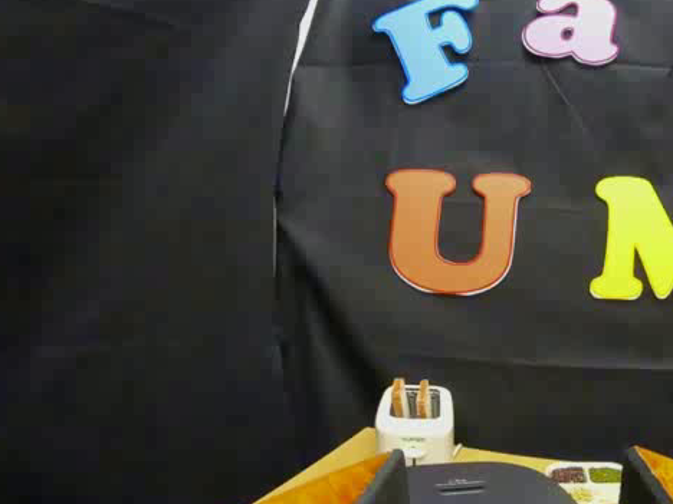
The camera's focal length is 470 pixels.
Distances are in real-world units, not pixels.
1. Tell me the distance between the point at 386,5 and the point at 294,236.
0.691 metres
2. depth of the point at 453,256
0.935 metres
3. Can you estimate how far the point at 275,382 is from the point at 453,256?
0.544 metres
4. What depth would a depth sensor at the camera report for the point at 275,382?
1.062 metres
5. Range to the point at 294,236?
1.059 metres
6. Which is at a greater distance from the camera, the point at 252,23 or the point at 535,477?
the point at 252,23
